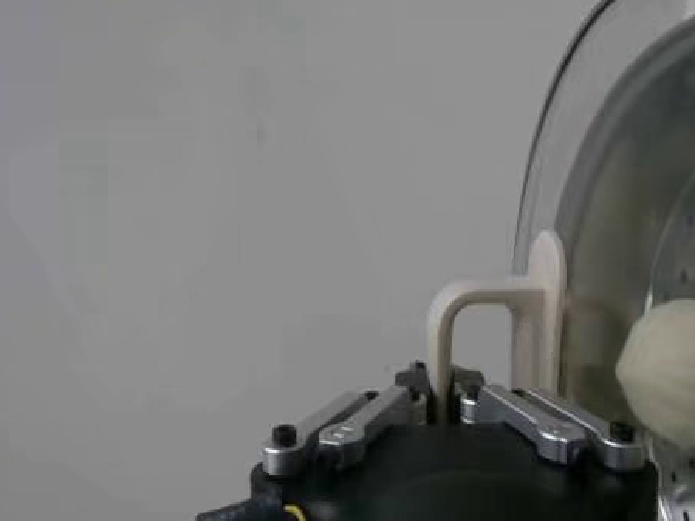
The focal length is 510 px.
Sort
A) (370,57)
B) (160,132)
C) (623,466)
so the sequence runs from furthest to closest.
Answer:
1. (160,132)
2. (370,57)
3. (623,466)

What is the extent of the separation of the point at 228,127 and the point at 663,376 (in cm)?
43.2

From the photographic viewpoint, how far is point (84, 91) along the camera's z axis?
0.531m

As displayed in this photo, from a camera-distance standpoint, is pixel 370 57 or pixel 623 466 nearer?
pixel 623 466

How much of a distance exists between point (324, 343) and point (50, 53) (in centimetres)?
39.2

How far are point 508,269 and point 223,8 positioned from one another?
0.377 meters

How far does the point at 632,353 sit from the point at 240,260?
14.69 inches

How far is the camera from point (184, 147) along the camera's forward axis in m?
0.521

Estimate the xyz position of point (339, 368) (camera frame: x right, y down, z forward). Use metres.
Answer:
(-0.006, 0.109, 0.517)

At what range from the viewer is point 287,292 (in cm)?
51.8

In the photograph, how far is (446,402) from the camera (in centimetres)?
21.6

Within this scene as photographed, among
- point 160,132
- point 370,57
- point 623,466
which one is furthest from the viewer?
point 160,132

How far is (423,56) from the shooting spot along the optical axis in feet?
1.590

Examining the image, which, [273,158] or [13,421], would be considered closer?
[273,158]

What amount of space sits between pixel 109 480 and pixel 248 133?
379mm

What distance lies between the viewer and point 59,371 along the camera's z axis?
55.1cm

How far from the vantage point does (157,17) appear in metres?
0.516

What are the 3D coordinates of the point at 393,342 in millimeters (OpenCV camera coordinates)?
(48, 82, 510)

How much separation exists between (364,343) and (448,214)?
154mm

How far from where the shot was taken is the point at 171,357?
53.6 centimetres

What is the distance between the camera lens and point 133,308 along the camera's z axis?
0.538 metres

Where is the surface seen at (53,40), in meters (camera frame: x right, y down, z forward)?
(-0.285, -0.215, 0.531)

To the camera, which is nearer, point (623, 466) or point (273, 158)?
point (623, 466)
